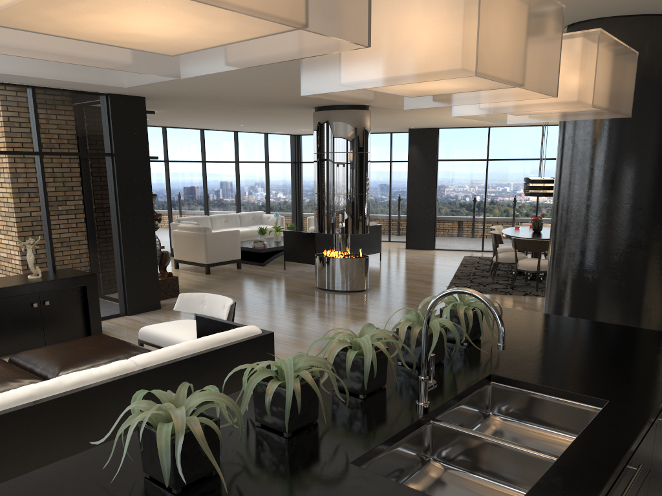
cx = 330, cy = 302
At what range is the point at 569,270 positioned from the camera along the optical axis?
3.89 m

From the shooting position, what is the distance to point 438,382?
2109 millimetres

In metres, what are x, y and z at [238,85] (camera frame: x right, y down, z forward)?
(-1.00, -2.37, 6.22)

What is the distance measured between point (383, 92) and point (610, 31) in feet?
8.25

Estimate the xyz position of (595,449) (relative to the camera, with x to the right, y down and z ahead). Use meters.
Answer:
(0.74, 0.41, 1.60)

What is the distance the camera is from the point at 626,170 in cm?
364

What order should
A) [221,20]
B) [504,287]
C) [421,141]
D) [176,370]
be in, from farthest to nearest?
[421,141]
[504,287]
[176,370]
[221,20]

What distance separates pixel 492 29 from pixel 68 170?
638 cm

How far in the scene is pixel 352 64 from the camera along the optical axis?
1511 mm

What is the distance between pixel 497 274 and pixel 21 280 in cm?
742

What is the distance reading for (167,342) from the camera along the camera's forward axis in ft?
16.4

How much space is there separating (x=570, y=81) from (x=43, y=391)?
269cm

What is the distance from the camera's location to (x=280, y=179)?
48.6ft

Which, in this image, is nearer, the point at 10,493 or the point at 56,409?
the point at 10,493

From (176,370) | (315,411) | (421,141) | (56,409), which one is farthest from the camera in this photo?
(421,141)

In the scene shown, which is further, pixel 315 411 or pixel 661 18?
pixel 661 18

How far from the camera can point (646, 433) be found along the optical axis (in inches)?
70.5

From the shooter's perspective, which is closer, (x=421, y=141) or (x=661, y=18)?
(x=661, y=18)

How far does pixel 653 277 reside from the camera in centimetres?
382

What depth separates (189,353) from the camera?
346 centimetres

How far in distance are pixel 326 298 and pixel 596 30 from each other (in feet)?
21.6

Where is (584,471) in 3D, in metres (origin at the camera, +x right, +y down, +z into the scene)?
(0.66, 0.44, 1.48)

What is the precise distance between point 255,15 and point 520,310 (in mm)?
2669
